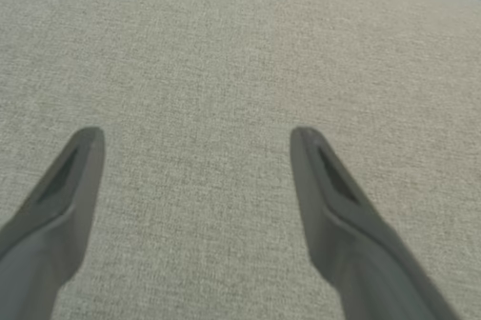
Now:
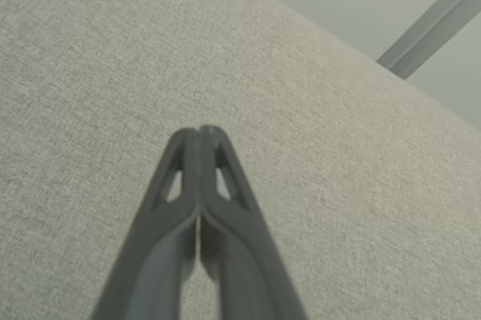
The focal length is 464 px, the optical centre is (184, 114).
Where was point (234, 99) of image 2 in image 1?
[282, 102]
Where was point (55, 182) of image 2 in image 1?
[108, 263]
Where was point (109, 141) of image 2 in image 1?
[154, 199]
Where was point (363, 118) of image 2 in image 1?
[440, 68]
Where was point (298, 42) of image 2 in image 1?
[342, 8]
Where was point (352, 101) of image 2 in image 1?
[423, 52]
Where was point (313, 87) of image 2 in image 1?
[371, 53]
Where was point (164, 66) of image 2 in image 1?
[196, 94]
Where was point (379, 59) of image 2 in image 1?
out of view
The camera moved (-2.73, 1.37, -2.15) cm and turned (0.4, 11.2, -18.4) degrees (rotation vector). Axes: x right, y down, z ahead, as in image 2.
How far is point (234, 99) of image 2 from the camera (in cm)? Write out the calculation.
Same point in image 1: (282, 102)
Lens distortion: small
Corrected for the turn = (282, 102) rotated by (-0.4, -11.2, 18.4) degrees = (190, 122)
Shift in x = 190 - 234 = -44 px
Pixels from centre = 190 - 184 = 6 px
Depth = (focal length * move right - pixels from centre * move ahead) / shift = (464 * (-2.73) - 6 * (-2.15)) / (-44) = (-1266.72 - (-12.9)) / (-44) = -1253.82 / (-44) = 28.5 cm
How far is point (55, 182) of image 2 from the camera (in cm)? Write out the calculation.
Same point in image 1: (108, 263)
Lens distortion: small
Corrected for the turn = (108, 263) rotated by (-0.4, -11.2, 18.4) degrees = (-36, 227)
Shift in x = -36 - 55 = -91 px
Pixels from centre = -36 - 184 = -220 px
Depth = (focal length * move right - pixels from centre * move ahead) / shift = (464 * (-2.73) - (-220) * (-2.15)) / (-91) = (-1266.72 - 473) / (-91) = -1739.72 / (-91) = 19.1 cm
